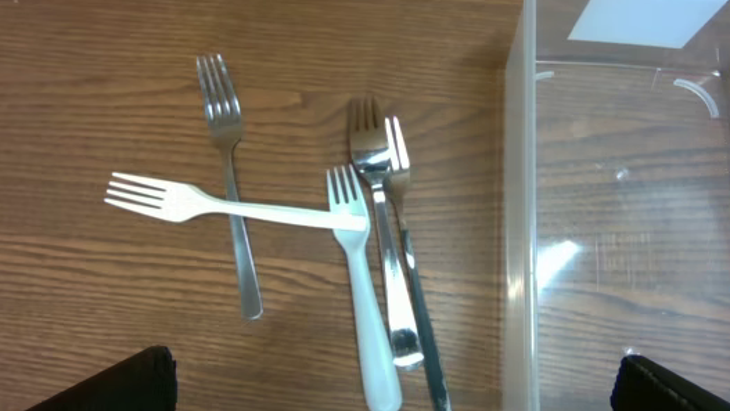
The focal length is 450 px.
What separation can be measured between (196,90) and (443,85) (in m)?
0.183

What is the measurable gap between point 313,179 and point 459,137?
0.107m

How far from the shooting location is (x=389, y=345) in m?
0.284

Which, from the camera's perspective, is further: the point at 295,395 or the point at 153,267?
the point at 153,267

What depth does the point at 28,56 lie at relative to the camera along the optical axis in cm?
35.9

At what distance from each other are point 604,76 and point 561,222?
118 mm

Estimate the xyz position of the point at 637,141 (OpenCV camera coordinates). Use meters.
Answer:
(0.196, -0.046, 0.307)

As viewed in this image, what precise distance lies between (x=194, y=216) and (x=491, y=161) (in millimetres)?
208

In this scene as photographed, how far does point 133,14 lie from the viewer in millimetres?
362

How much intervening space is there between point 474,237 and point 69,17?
0.352 m

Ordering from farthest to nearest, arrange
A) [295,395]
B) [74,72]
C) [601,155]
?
[74,72] → [601,155] → [295,395]

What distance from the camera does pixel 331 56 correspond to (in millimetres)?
341

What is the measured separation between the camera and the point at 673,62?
1.026 feet

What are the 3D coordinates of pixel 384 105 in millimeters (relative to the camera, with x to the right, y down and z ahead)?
(15, -72, 328)

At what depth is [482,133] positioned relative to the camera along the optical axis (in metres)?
0.317

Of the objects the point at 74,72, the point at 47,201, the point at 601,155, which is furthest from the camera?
the point at 74,72

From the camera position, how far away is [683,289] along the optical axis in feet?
0.918

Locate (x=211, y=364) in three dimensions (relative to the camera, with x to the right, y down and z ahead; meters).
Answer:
(-0.097, 0.101, 0.290)

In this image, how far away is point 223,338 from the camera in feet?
0.965

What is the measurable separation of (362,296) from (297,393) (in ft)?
0.236

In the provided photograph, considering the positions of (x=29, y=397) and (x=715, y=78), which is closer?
(x=29, y=397)

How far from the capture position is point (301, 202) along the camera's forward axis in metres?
0.314

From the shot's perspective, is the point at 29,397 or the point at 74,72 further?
the point at 74,72
